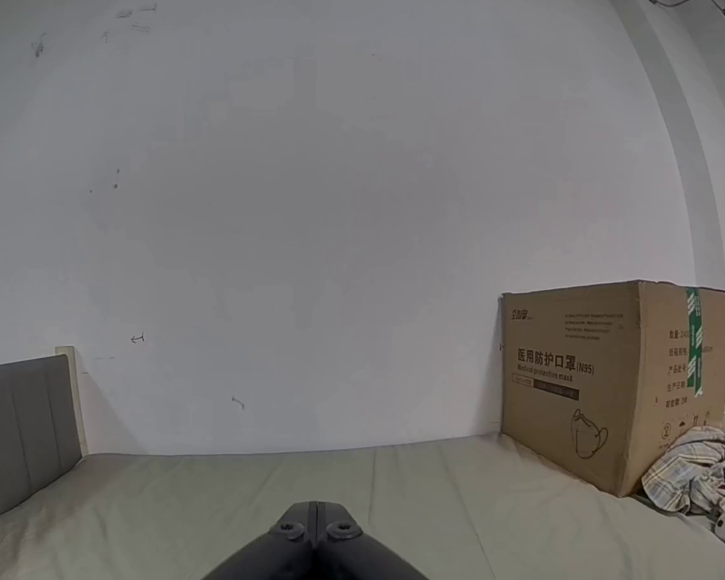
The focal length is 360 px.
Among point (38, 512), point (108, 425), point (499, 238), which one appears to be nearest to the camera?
point (38, 512)

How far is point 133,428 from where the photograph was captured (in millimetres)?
984

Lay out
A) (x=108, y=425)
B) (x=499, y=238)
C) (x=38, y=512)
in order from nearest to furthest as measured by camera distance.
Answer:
(x=38, y=512)
(x=108, y=425)
(x=499, y=238)

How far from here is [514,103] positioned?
1.35m

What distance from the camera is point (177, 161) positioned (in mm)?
1094

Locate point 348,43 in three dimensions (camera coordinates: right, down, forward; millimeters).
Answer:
(-26, -984, 1251)

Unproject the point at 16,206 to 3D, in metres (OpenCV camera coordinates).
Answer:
(-1.308, -0.399, 0.959)

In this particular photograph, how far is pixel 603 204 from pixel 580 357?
3.037ft

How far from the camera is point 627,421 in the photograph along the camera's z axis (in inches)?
25.80

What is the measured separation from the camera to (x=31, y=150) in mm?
987

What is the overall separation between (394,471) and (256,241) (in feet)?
2.63

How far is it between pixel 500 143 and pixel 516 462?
44.45 inches

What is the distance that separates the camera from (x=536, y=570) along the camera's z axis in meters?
0.43

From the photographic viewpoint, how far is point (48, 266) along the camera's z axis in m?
0.97

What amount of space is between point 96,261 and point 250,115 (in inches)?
28.70

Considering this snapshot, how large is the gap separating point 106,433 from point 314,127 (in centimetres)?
128.0

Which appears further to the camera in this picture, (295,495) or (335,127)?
(335,127)

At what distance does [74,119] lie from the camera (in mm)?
1032

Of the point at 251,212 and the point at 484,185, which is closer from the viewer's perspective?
the point at 251,212

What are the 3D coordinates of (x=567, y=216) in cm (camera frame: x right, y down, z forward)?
(83.4, -32.1, 134.0)

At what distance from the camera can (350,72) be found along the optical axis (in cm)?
123.6

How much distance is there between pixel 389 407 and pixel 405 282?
41.1cm

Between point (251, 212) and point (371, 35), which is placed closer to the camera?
point (251, 212)
